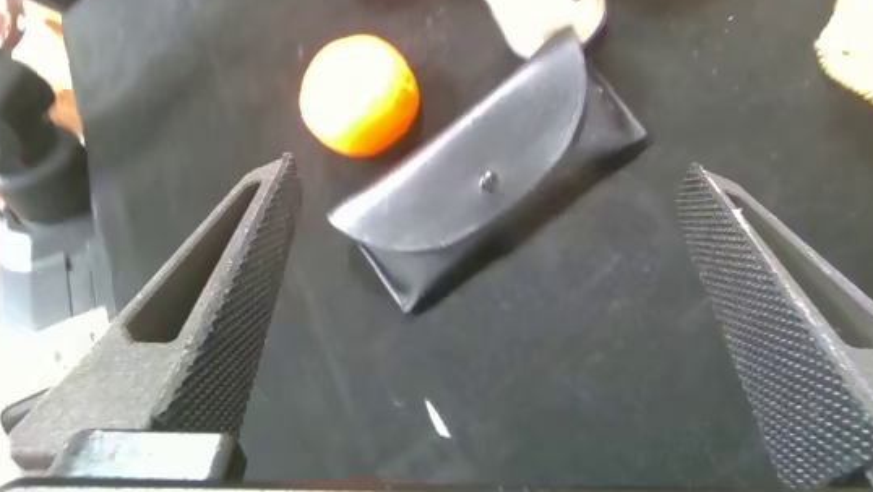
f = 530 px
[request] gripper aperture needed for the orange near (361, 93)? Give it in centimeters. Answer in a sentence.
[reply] The width across the orange near (361, 93) works out to 7 centimeters.
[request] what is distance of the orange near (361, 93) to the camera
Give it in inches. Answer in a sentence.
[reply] The z-distance from the camera to the orange near (361, 93) is 13 inches.
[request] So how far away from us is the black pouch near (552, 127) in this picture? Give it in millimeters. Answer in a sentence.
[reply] Along the camera's viewing axis, the black pouch near (552, 127) is 270 millimeters out.
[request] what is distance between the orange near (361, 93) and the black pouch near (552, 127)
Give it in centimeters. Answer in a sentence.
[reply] In the real scene, the orange near (361, 93) and the black pouch near (552, 127) are separated by 12 centimeters, point to point.
